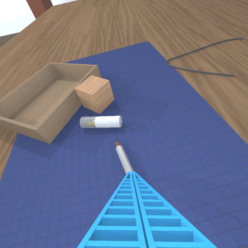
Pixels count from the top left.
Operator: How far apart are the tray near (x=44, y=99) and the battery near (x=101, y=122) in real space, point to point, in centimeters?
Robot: approx. 17.0 centimetres
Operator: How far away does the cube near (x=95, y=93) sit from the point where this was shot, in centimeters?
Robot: approx. 22.4 centimetres
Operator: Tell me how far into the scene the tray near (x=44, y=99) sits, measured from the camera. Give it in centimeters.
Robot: approx. 30.4 centimetres
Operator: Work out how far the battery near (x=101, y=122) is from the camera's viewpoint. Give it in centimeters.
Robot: approx. 21.6 centimetres
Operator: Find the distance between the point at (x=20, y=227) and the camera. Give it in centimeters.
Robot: approx. 15.5 centimetres
